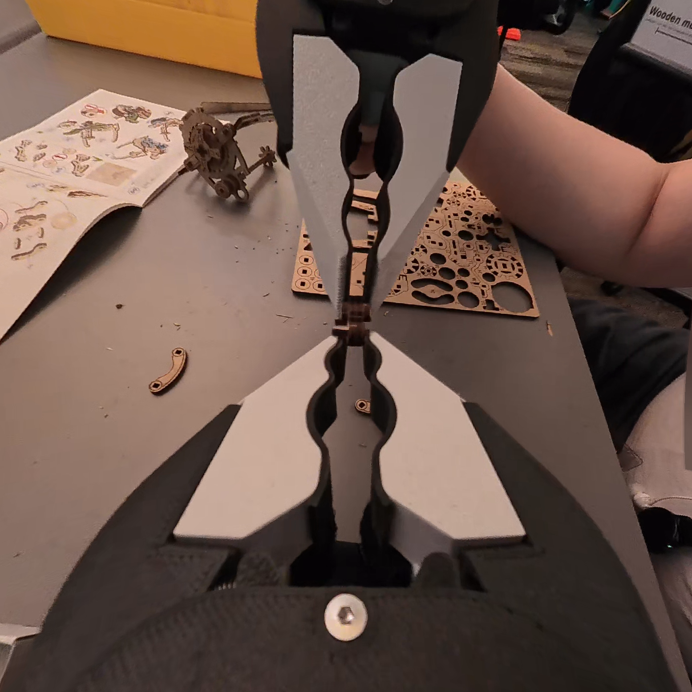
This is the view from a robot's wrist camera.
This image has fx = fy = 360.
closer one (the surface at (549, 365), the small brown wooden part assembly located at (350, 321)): the small brown wooden part assembly located at (350, 321)
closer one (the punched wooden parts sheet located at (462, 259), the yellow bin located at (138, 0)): the punched wooden parts sheet
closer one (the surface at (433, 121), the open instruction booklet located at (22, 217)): the surface at (433, 121)
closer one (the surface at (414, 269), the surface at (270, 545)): the surface at (270, 545)
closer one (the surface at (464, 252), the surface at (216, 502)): the surface at (216, 502)
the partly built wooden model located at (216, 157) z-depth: 0.281 m
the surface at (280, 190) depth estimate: 0.323 m
